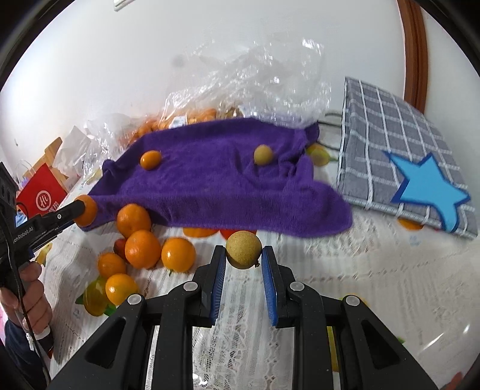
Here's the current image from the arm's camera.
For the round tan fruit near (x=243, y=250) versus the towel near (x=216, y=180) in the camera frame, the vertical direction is down.
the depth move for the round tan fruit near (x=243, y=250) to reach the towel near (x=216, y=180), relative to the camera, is farther
